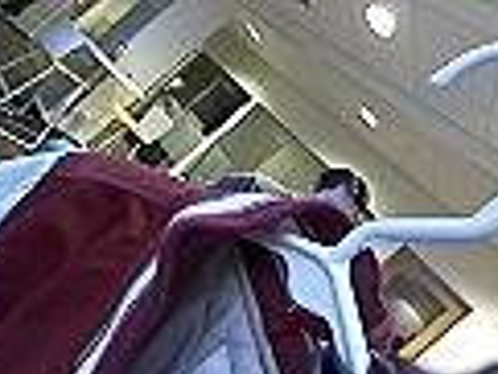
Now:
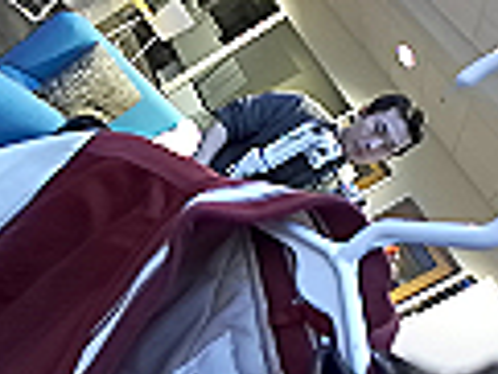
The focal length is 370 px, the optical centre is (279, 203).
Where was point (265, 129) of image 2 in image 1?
hidden
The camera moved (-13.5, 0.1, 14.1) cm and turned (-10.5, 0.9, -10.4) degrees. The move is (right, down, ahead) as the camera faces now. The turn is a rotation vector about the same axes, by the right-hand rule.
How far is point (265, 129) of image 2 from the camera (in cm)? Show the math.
In image 1: hidden, so can't triangulate
Depth by eye: about 114.2 cm
